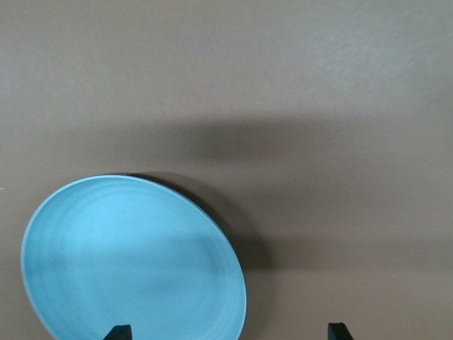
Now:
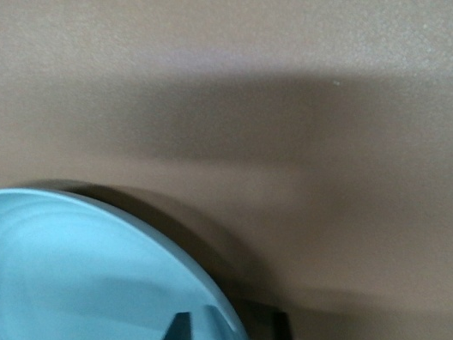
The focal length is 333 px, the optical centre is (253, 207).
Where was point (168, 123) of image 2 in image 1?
[175, 132]
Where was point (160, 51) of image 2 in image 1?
[168, 95]
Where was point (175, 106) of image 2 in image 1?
[178, 123]
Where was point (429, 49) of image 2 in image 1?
[300, 82]
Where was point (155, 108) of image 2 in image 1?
[167, 125]
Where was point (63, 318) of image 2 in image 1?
[116, 266]
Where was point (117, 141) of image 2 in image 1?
[146, 146]
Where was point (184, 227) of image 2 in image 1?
[189, 191]
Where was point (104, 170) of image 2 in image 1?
[139, 164]
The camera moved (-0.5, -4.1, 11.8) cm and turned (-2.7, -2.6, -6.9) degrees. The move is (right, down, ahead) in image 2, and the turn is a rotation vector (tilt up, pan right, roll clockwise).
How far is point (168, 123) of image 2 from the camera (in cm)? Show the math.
In image 1: (175, 132)
Lens distortion: small
Corrected for the turn = (175, 132) rotated by (2.7, 2.6, 6.9) degrees = (200, 108)
Shift in x = 200 - 168 = 32 px
Pixels from centre = 200 - 253 = -53 px
Depth = (focal length * move right - pixels from centre * move ahead) / shift = (333 * (-0.5) - (-53) * 11.8) / 32 = (-166.5 - (-625.4)) / 32 = 458.9 / 32 = 14.3 cm
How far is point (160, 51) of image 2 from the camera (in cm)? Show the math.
In image 1: (168, 95)
Lens distortion: small
Corrected for the turn = (168, 95) rotated by (2.7, 2.6, 6.9) degrees = (198, 70)
Shift in x = 198 - 160 = 38 px
Pixels from centre = 198 - 253 = -55 px
Depth = (focal length * move right - pixels from centre * move ahead) / shift = (333 * (-0.5) - (-55) * 11.8) / 38 = (-166.5 - (-649)) / 38 = 482.5 / 38 = 12.7 cm
